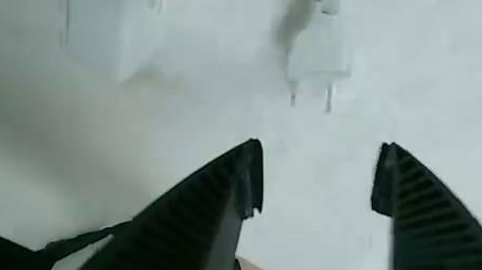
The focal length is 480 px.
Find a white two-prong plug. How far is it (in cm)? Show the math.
Position in the image: (321, 50)
Opposite edges: (297, 37), (346, 37)
Span in the image = 346 - 297 = 49 px
Physical span: about 1.7 cm
Distance = focal length * physical span / span in the image = 480 * 1.7 / 49 = 16.7 cm
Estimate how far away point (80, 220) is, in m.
0.232
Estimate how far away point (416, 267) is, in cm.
8.6
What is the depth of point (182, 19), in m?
0.163
